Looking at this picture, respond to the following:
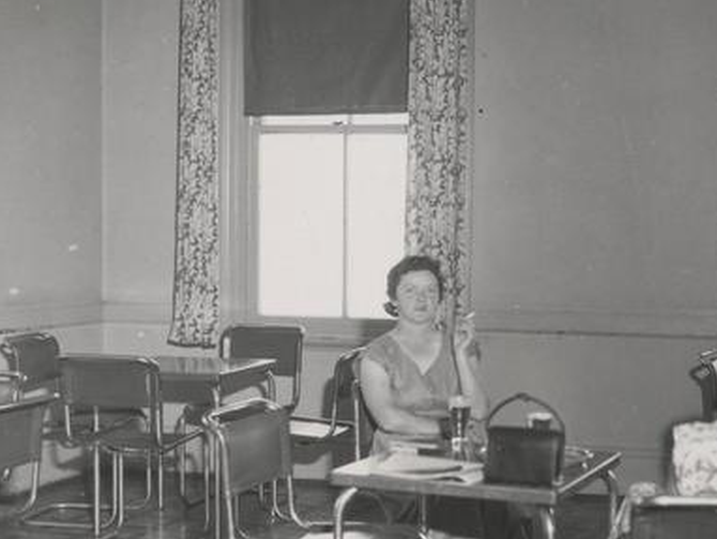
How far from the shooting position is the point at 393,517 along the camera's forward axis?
4549 mm

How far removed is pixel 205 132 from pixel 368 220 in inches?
39.7

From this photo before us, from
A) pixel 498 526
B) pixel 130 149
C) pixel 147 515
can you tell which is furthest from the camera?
pixel 130 149

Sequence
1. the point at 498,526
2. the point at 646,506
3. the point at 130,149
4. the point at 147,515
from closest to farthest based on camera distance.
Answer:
the point at 646,506 < the point at 498,526 < the point at 147,515 < the point at 130,149

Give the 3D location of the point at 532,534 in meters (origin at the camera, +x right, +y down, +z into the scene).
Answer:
(0.57, 0.88, 4.59)

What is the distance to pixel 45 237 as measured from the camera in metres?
7.59

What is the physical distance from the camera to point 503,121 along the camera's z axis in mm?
7348

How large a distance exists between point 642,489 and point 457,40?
176 inches

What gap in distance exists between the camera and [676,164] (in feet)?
23.2

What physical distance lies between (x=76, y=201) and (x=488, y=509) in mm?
4138

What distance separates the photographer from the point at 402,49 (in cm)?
748

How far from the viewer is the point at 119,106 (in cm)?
806

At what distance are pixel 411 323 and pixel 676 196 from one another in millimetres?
2758

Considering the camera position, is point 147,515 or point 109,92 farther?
point 109,92

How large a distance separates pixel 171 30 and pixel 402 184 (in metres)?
1.57

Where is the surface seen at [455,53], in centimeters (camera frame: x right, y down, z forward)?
(50, -111, 723)

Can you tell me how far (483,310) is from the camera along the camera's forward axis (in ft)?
24.3

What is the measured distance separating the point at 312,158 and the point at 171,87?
0.89 m

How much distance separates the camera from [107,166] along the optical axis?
810 centimetres

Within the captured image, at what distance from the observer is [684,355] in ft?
23.2

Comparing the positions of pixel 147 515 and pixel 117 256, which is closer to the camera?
pixel 147 515

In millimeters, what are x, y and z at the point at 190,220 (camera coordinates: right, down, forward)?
(-915, -266, 7739)
